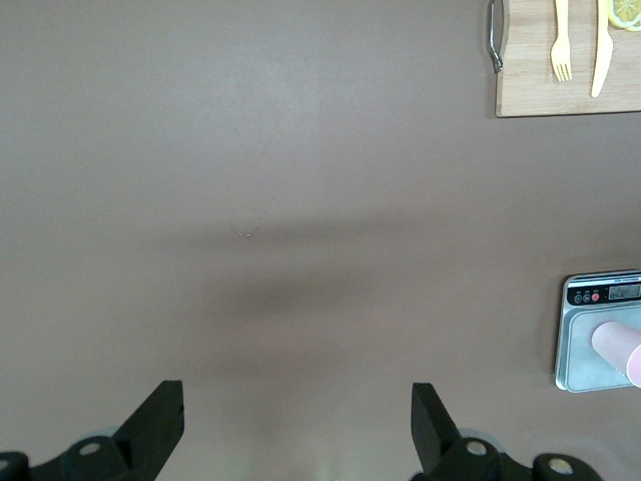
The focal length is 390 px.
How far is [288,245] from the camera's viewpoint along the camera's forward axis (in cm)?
56.9

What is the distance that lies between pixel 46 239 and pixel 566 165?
0.76 metres

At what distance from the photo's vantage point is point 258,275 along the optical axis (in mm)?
575

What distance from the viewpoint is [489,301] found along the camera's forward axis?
618 mm

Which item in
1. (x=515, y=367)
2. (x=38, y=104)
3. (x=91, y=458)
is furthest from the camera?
(x=515, y=367)

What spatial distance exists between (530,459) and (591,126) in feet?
1.90

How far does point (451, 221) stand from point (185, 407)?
0.51m

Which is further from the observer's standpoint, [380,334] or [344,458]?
[344,458]

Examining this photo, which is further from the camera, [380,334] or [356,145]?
[380,334]

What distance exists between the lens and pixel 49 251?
54.1 centimetres

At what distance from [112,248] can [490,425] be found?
681 mm

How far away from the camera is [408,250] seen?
1.925 feet

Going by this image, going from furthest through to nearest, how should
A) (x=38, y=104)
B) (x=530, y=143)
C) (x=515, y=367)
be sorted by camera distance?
(x=515, y=367) → (x=530, y=143) → (x=38, y=104)

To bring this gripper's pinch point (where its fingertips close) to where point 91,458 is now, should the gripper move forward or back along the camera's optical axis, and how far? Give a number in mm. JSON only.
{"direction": "back", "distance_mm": 64}

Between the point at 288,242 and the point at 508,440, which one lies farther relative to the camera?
the point at 508,440

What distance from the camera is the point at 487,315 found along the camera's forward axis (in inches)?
24.56

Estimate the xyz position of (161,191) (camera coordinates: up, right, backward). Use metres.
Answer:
(0.074, -0.224, -0.536)

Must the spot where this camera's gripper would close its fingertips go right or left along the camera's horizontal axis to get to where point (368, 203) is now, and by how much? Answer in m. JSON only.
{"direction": "right", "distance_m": 0.075}

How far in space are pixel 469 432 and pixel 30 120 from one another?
0.82m

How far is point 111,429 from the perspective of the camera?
0.61m

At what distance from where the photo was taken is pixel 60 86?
494 millimetres

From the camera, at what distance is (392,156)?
55.2 centimetres

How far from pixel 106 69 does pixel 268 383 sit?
50.1cm

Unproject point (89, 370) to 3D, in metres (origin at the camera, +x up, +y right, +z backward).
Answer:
(-0.191, -0.357, -0.588)

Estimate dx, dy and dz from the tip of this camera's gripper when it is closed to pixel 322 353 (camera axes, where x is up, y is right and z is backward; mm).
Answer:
(-109, 8, -449)

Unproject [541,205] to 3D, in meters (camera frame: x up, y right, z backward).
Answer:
(0.060, 0.332, -0.589)

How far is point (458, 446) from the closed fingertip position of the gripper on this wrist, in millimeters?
75
